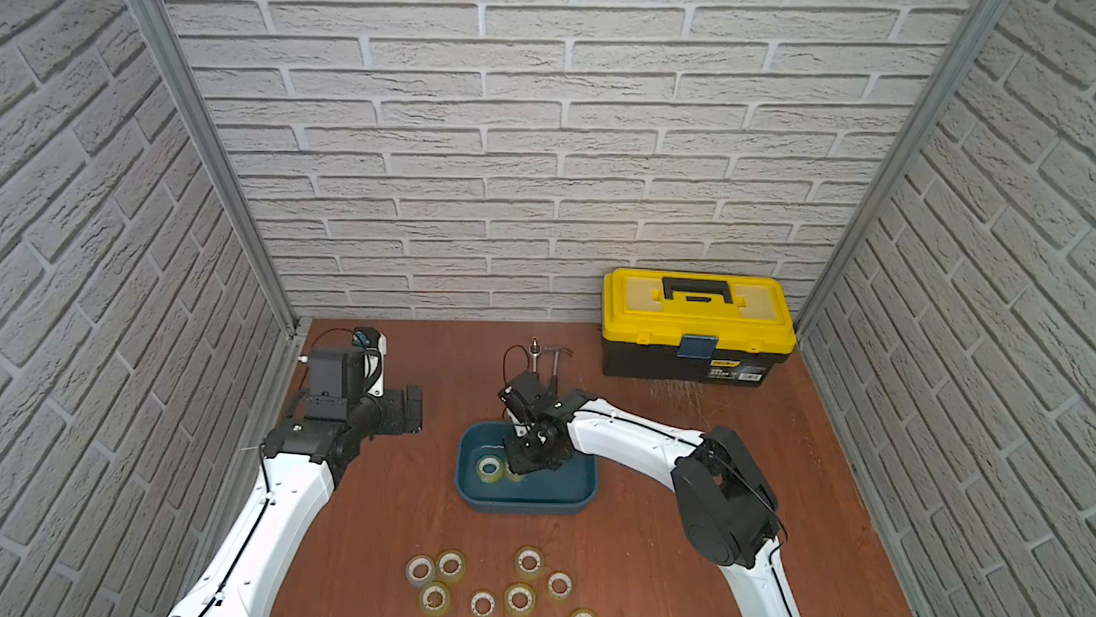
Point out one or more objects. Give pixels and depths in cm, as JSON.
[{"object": "yellow tape roll", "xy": [490, 478], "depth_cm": 98.1}, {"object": "yellow tape roll", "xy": [559, 584], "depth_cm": 86.3}, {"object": "yellow tape roll", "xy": [520, 599], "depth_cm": 84.6}, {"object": "yellow tape roll", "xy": [529, 559], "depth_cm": 88.5}, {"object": "small black handled hammer", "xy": [558, 350], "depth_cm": 117.5}, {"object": "clear white tape roll", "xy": [420, 569], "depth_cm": 87.6}]
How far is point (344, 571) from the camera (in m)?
0.875
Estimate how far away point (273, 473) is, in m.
0.523
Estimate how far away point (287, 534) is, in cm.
48.7
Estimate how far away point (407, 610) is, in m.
0.839
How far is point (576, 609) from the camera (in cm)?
83.6
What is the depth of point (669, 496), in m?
0.967
